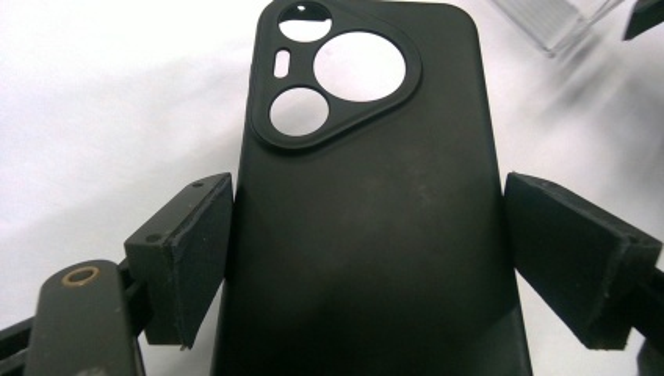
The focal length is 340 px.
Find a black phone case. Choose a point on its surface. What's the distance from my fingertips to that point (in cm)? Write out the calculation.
Where the fingertips would meet: pixel (362, 194), depth: about 11.2 cm
Black phone case: pixel (370, 285), depth: about 8.4 cm
Ahead = object depth - fingertip depth = 8.4 - 11.2 = -2.8 cm
Right of the fingertips: about 0.0 cm
Down from the fingertips: about 2.2 cm
Straight-line distance = sqrt(ahead^2 + right^2 + down^2) = sqrt((-2.8)^2 + 0.0^2 + 2.2^2) = 3.6 cm
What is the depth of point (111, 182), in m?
0.138
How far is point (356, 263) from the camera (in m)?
0.086
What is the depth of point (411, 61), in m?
0.104
